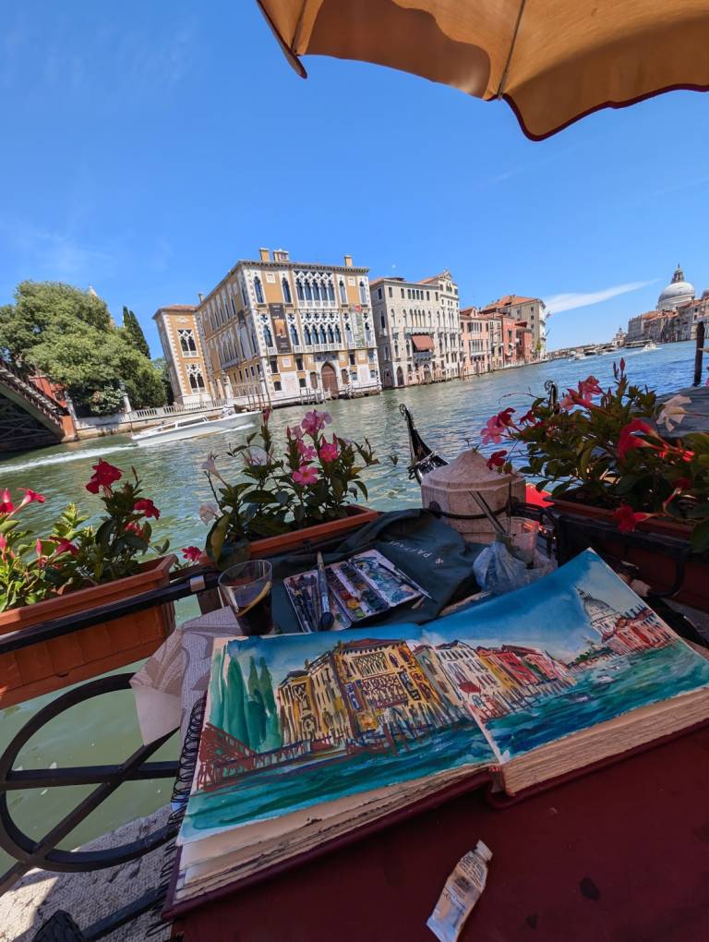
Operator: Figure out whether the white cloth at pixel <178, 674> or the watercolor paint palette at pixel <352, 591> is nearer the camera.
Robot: white cloth
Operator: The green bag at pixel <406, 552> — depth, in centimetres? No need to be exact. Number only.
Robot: 75
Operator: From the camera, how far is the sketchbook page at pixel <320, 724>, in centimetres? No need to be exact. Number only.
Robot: 42
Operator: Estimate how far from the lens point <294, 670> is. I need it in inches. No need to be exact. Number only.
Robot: 19
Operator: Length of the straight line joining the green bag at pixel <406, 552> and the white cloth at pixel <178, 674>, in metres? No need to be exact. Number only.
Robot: 0.36
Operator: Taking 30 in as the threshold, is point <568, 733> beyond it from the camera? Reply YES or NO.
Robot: NO
